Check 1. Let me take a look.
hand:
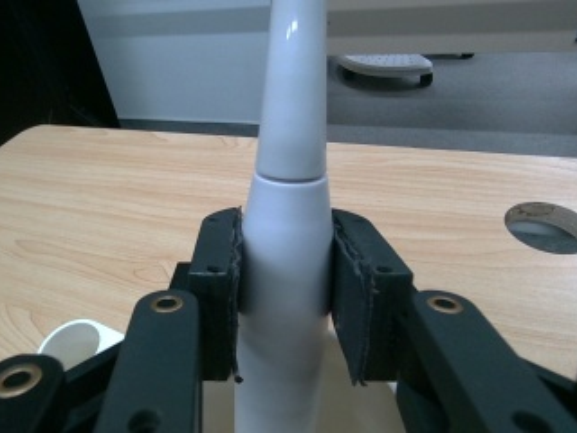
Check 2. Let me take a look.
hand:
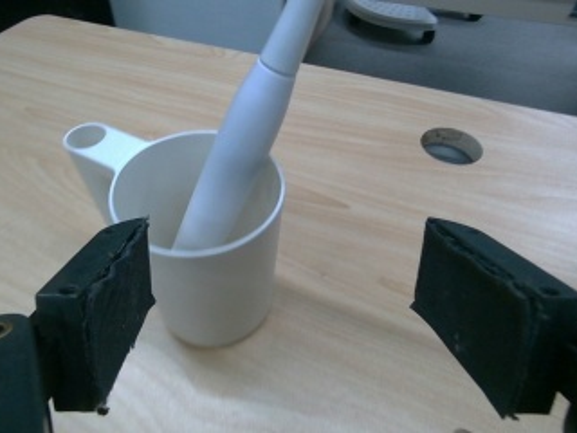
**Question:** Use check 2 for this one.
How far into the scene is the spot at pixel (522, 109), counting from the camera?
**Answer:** roughly 38.2cm

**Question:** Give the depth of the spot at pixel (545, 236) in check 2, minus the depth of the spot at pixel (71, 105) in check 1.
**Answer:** -105.3cm

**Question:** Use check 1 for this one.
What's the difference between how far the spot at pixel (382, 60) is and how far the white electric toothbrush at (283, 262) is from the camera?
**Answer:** roughly 155.9cm

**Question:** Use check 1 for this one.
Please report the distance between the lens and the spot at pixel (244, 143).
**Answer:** roughly 38.7cm

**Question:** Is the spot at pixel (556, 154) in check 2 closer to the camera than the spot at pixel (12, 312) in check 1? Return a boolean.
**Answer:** false

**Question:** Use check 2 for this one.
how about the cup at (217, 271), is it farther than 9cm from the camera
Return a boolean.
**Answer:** true

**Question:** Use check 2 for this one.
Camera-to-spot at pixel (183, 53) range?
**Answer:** roughly 43.7cm

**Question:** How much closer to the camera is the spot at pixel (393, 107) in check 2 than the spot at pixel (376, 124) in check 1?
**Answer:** 113.4cm

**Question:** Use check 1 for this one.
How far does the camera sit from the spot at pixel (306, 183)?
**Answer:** roughly 8.6cm

